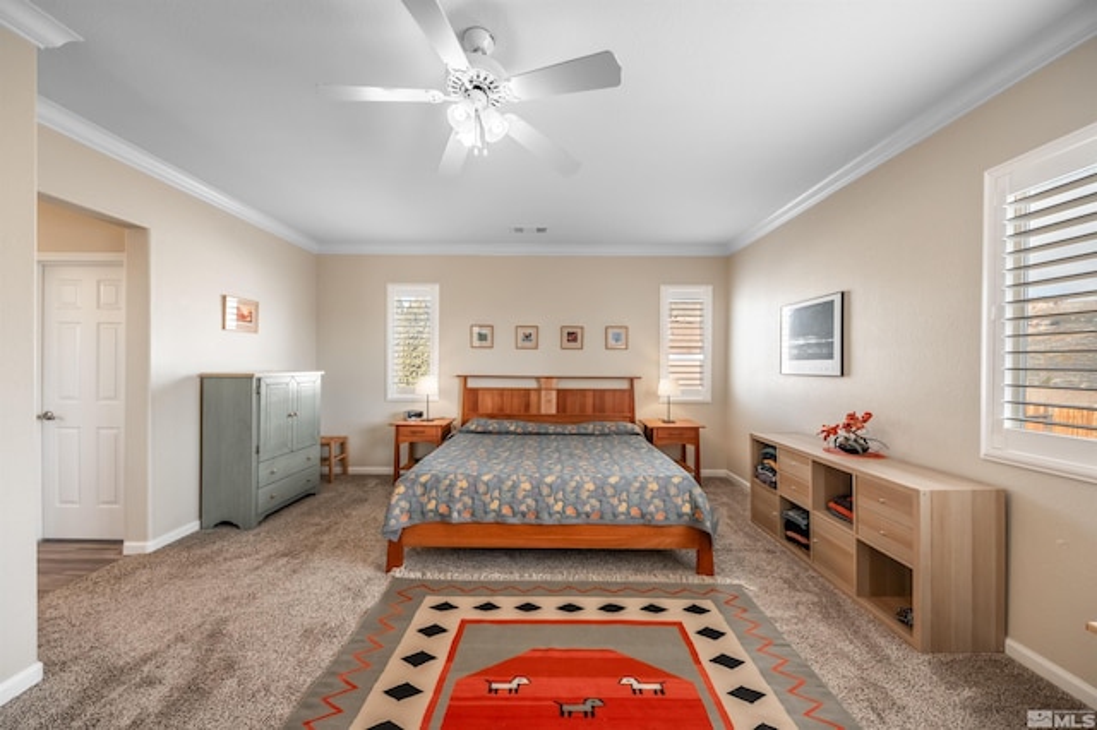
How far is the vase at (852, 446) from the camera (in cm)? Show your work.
Opposite edges: (834, 445), (870, 445)
Real size ≈ 23.3 cm
Apparent size = 870 - 834 = 36 px
Focal length ≈ 490 px
Depth = focal length · real size / apparent size = 490 · 23.3 / 36 = 317.1 cm
